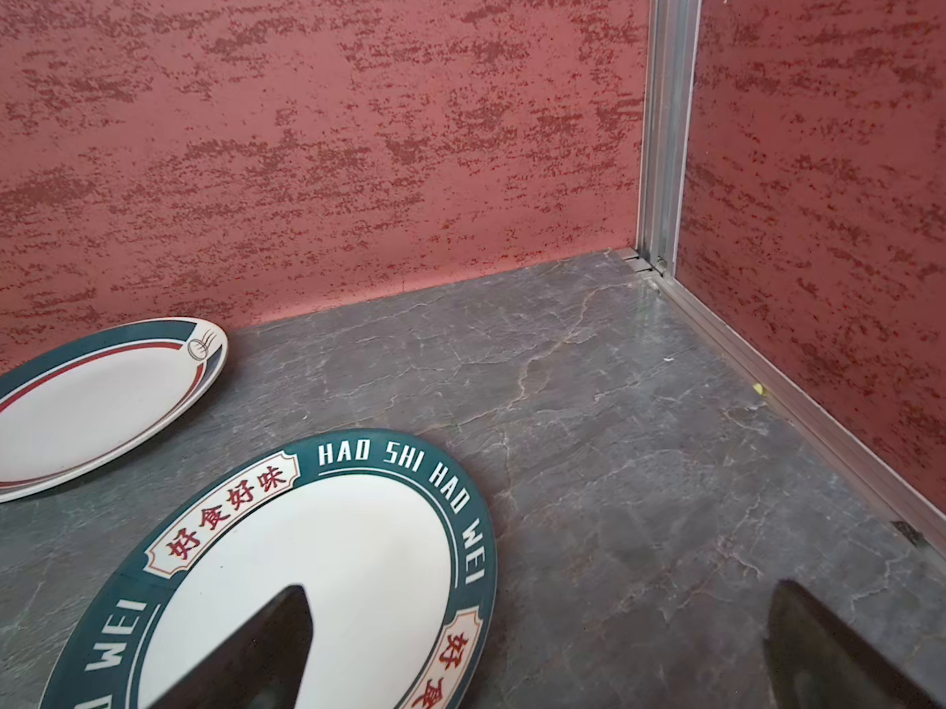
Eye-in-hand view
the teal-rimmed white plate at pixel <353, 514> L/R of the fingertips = left
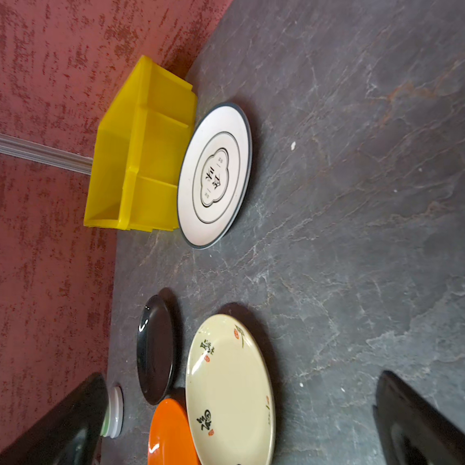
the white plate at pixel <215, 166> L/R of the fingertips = left
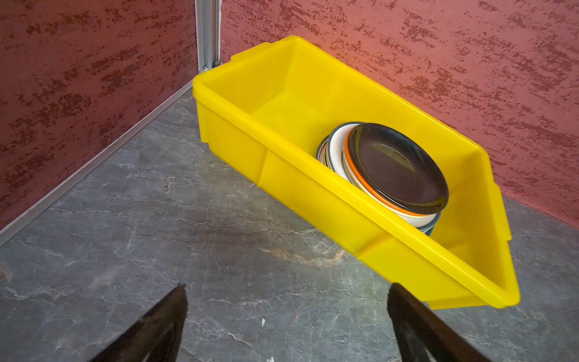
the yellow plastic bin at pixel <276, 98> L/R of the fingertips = left
